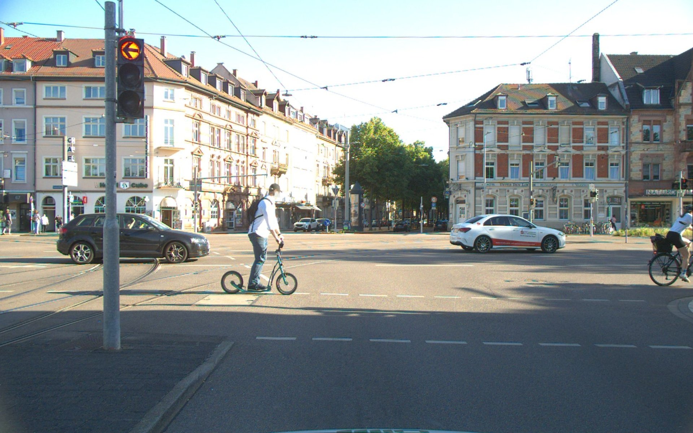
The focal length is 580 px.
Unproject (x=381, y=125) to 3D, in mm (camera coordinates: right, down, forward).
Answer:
(3518, -10131, 70319)

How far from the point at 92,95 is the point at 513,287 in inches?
2158

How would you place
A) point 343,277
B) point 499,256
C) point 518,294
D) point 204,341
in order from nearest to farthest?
point 204,341 < point 518,294 < point 343,277 < point 499,256

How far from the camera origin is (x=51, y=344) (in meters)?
6.41

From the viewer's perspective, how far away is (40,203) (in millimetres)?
56991

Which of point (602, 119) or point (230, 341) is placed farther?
point (602, 119)

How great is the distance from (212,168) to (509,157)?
3223 centimetres

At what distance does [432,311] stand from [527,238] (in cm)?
1458

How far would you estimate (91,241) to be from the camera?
16516mm

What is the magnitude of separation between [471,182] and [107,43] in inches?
2118

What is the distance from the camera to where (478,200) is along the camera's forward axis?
190 feet

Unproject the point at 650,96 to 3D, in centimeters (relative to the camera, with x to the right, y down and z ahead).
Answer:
(2991, -1115, 5842)

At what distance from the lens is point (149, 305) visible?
912 centimetres

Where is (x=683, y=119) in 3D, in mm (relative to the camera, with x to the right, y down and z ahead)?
(32776, -8807, 57729)

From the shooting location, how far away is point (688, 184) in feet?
186

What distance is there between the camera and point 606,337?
7.45m

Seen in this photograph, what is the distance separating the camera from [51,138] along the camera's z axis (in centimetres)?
5703

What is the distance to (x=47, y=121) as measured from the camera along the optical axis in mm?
57240

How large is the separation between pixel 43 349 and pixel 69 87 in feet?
190

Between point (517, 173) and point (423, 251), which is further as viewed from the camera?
point (517, 173)

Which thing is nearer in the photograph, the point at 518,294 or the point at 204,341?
the point at 204,341

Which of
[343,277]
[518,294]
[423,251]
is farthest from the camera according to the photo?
[423,251]

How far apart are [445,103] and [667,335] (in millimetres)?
15935
